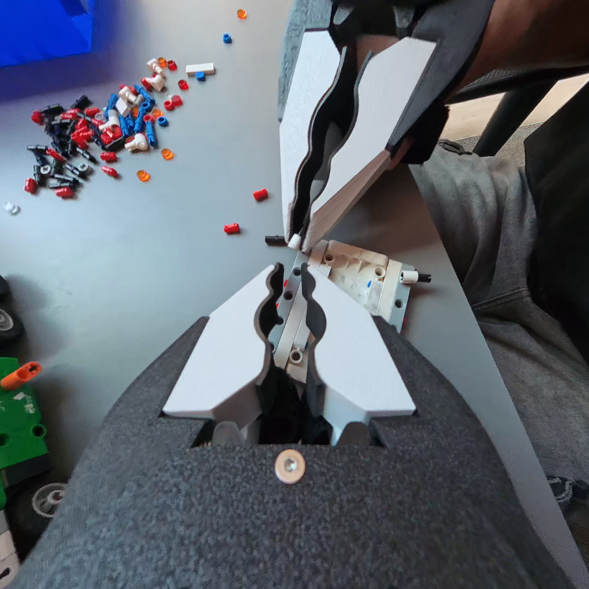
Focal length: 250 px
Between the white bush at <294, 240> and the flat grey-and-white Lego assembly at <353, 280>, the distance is 1.8 inches.
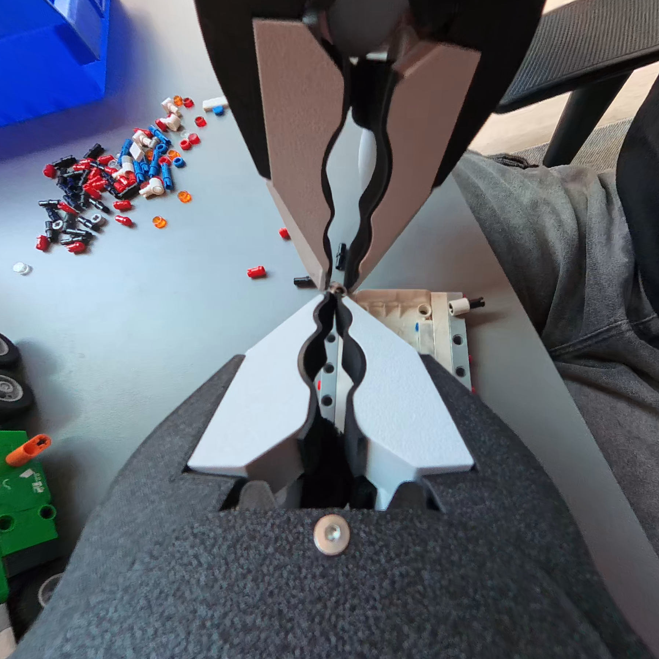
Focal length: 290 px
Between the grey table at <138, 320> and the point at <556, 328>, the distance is 15.0 inches.
